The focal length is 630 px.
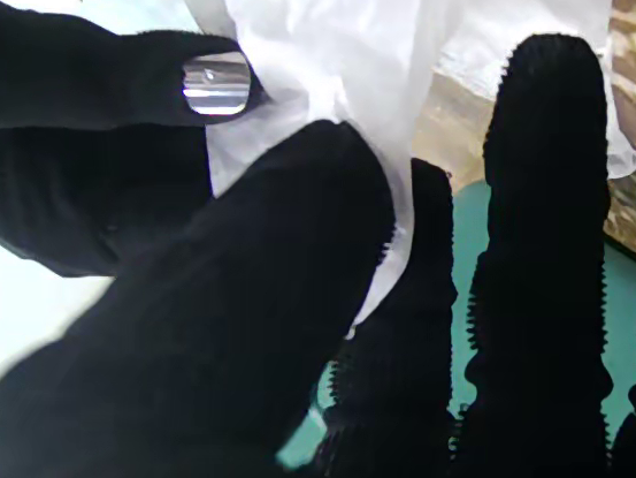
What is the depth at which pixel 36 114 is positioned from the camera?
0.537 feet

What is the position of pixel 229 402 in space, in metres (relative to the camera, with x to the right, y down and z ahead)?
(-0.008, 0.016, 0.065)

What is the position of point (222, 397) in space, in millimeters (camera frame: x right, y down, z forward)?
(-8, 15, 65)

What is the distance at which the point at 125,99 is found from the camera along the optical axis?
0.158m

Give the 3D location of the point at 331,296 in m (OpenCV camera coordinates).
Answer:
(0.002, 0.007, 0.076)

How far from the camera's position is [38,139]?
186 millimetres

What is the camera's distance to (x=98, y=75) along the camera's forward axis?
15.7 centimetres

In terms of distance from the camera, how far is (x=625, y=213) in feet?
0.669

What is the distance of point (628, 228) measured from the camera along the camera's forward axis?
0.692 feet

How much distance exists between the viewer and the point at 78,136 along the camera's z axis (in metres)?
0.191

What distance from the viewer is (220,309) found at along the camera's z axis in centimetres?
7.0

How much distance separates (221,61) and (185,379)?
0.107m

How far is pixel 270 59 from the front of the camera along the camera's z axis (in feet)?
0.495
